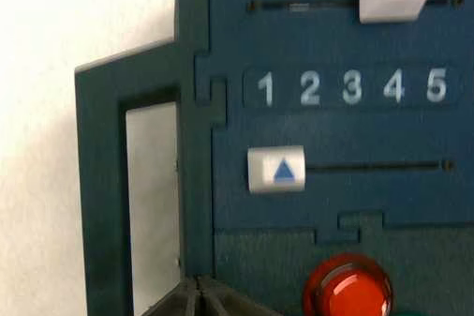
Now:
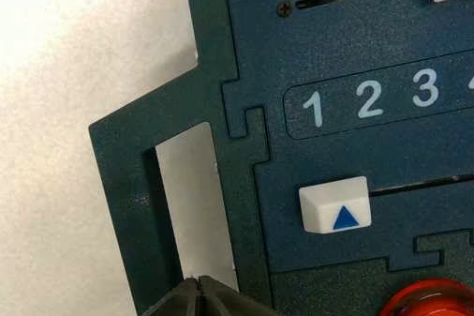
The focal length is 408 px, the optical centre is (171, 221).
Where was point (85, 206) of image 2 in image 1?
out of view
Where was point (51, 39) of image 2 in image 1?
out of view
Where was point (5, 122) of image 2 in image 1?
out of view
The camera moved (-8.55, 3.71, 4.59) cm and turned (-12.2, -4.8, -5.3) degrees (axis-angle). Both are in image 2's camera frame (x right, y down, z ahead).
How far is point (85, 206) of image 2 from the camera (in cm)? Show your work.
Same point in image 1: out of view, so can't triangulate
Estimated depth ≈ 22.5 cm
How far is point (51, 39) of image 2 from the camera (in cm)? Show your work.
Same point in image 1: out of view, so can't triangulate
Estimated depth ≈ 19.9 cm
